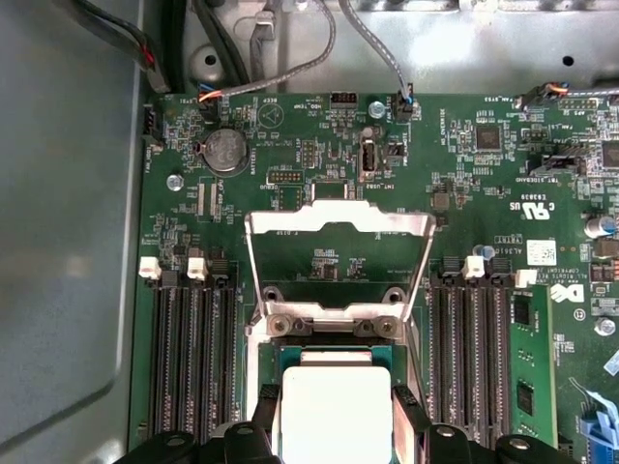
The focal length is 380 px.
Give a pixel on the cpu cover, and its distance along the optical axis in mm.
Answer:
[333, 215], 120 mm

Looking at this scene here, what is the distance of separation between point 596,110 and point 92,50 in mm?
221

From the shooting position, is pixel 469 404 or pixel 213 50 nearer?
pixel 469 404

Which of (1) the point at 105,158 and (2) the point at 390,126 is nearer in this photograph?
(1) the point at 105,158

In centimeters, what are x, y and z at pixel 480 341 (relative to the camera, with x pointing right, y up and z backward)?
(7.4, -4.6, -16.5)

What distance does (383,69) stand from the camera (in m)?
0.20

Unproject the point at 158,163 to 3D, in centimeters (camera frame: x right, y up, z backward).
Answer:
(-7.2, 3.5, -18.1)

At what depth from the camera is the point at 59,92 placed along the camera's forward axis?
0.418 ft

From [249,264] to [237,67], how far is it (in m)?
0.10

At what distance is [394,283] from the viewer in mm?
173

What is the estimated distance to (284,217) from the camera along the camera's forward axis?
0.12 meters

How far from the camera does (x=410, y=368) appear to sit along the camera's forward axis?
168mm

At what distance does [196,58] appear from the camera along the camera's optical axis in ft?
0.66

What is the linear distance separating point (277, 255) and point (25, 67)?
11.1 cm

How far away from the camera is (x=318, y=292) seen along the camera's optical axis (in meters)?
0.17

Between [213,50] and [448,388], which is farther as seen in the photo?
[213,50]

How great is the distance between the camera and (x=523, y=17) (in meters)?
0.20

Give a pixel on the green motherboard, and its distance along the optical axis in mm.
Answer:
[464, 193], 176 mm

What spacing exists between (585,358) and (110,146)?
225 mm
